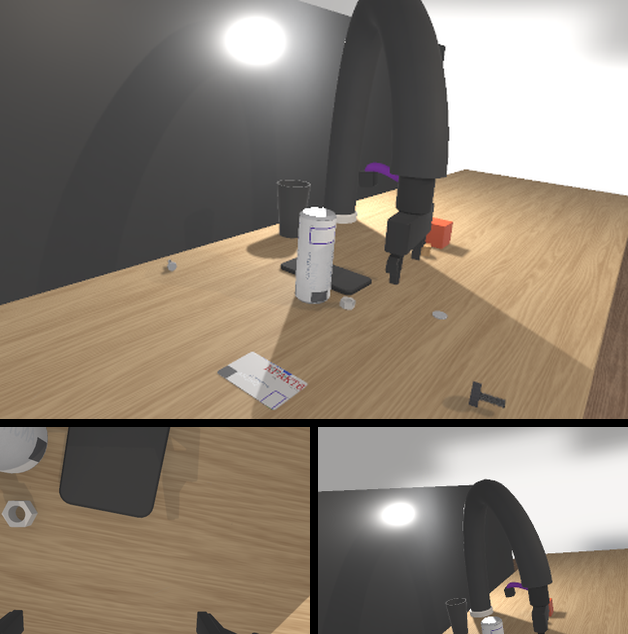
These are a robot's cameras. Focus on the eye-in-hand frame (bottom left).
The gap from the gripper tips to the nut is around 106 mm.
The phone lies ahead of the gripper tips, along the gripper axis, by 39 mm.
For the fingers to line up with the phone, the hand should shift 2 mm to the right.
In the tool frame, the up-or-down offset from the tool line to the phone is 110 mm up.
